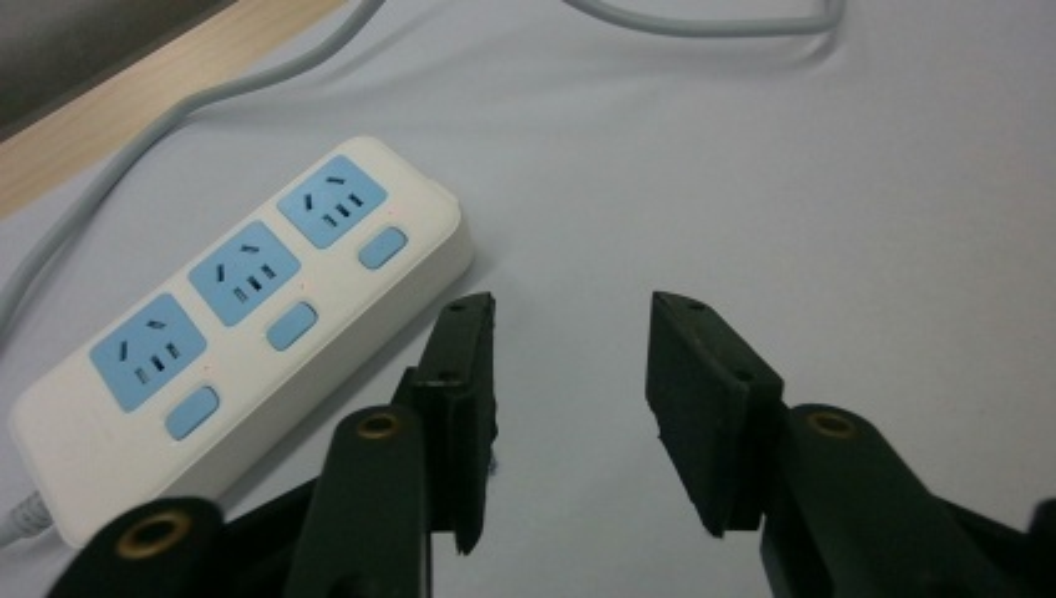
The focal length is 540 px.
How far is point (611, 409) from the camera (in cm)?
19.2
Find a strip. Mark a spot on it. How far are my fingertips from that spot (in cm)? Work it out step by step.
Where the fingertips would meet: pixel (574, 335), depth ≈ 11.4 cm
Strip: pixel (235, 325), depth ≈ 19.2 cm
Forward = object depth - fingertip depth = 19.2 - 11.4 = 7.8 cm
Right of the fingertips ≈ -11.4 cm
Down from the fingertips ≈ 0.2 cm
Distance = sqrt(forward^2 + right^2 + down^2) = sqrt(7.8^2 + (-11.4)^2 + 0.2^2) = 13.8 cm
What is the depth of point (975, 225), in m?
0.209
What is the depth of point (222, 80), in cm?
32.5
